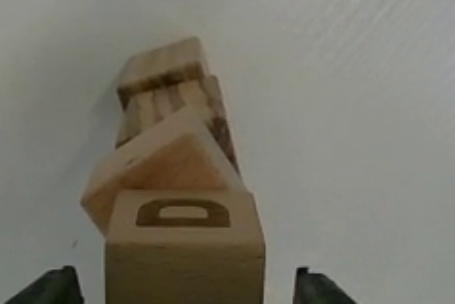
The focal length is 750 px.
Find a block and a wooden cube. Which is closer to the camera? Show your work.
Block: pixel (182, 251), depth ≈ 13.7 cm
Wooden cube: pixel (174, 155), depth ≈ 16.3 cm
Comparison: 13.7 < 16.3
Closer to the camera: block
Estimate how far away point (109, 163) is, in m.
0.175
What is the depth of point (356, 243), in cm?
33.2
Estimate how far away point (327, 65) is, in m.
0.305
